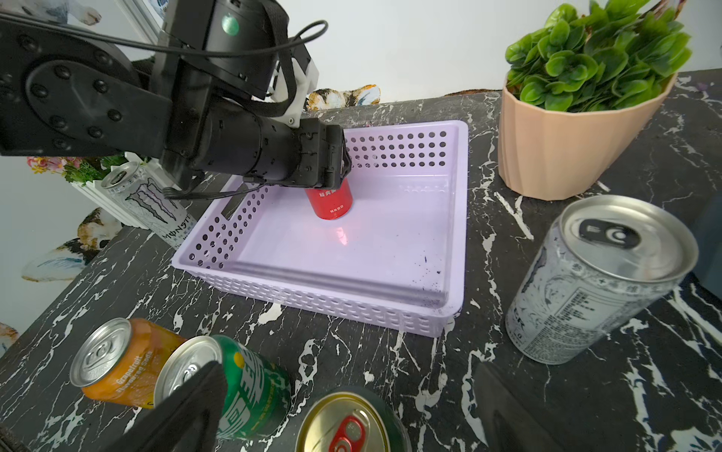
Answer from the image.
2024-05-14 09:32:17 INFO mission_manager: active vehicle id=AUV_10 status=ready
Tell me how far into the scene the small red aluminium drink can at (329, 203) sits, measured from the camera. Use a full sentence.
The small red aluminium drink can at (329, 203) lies at roughly 37.4cm from the camera.
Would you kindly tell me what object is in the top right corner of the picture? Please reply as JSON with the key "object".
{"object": "potted plant"}
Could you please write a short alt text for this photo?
A black robot arm holds a red object over a pale purple basket on a dark marbled surface, with drink cans and a potted plant around it.
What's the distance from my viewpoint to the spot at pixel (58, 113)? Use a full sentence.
The estimated depth of the spot at pixel (58, 113) from the camera is 14.1cm.
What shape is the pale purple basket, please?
The basket is rectangular with rounded corners.
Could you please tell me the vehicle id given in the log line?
AUV_10
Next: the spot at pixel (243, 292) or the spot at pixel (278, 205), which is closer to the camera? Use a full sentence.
Measured from the camera, the closer of the spot at pixel (243, 292) and the spot at pixel (278, 205) is the spot at pixel (243, 292).
